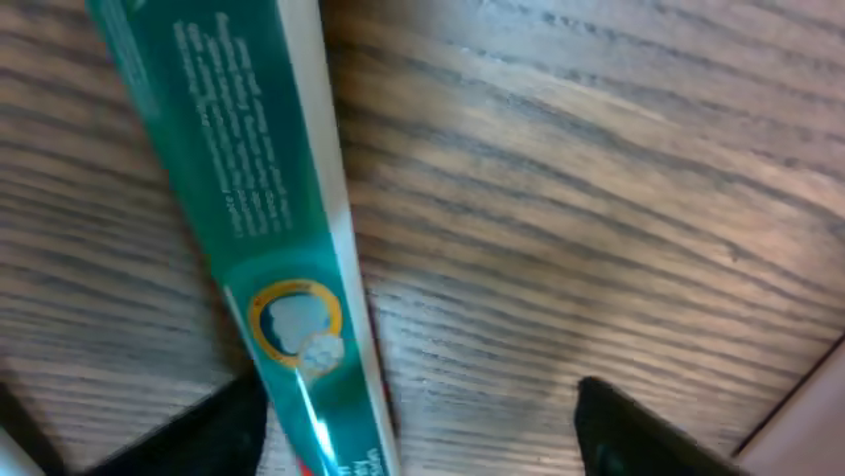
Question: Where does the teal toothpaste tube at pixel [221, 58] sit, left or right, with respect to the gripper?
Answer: Left.

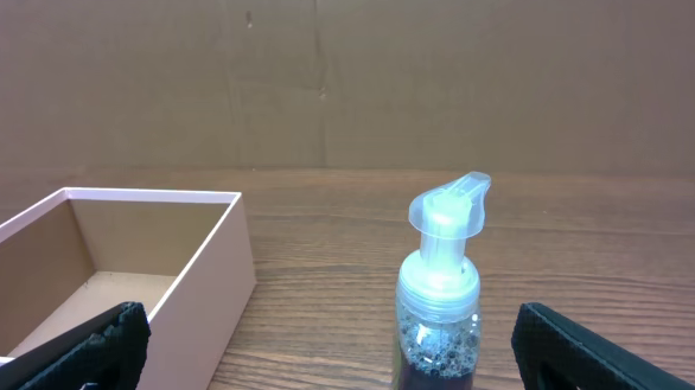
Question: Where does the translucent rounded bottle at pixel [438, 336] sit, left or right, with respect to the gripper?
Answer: Right.

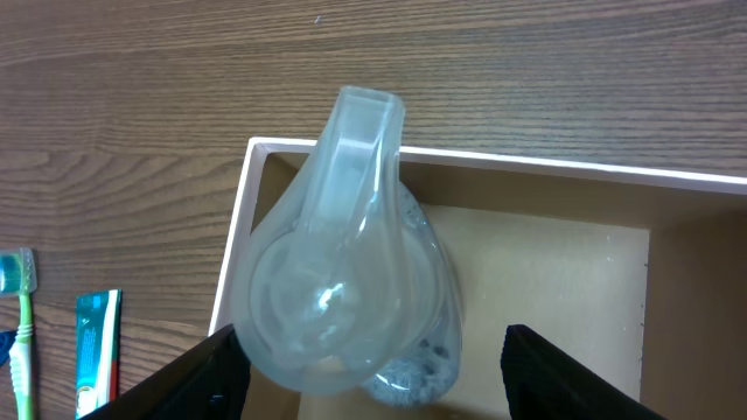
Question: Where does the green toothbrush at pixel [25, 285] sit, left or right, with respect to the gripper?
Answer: Left.

